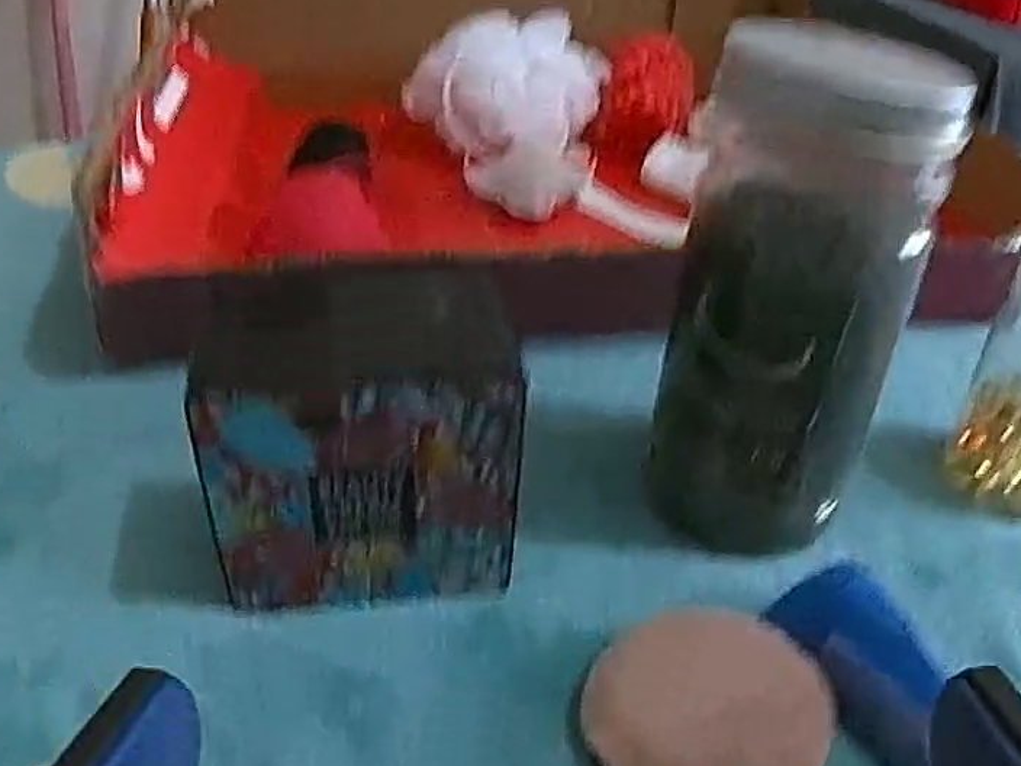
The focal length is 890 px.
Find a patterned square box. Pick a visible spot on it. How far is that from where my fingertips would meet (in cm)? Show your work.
Where the fingertips would meet: pixel (559, 651), depth ≈ 13.1 cm
Patterned square box: pixel (356, 453), depth ≈ 17.4 cm
Ahead = object depth - fingertip depth = 17.4 - 13.1 = 4.3 cm
Right of the fingertips ≈ -4.1 cm
Down from the fingertips ≈ -2.8 cm
Distance = sqrt(ahead^2 + right^2 + down^2) = sqrt(4.3^2 + (-4.1)^2 + (-2.8)^2) = 6.6 cm
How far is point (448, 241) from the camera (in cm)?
34.6
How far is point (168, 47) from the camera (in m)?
0.357
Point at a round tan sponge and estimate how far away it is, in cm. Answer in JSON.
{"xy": [705, 715], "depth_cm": 17.5}
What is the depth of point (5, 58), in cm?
110.0
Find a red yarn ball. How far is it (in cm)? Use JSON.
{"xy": [650, 83], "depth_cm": 42.8}
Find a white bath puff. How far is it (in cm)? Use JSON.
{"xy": [508, 108], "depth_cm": 38.6}
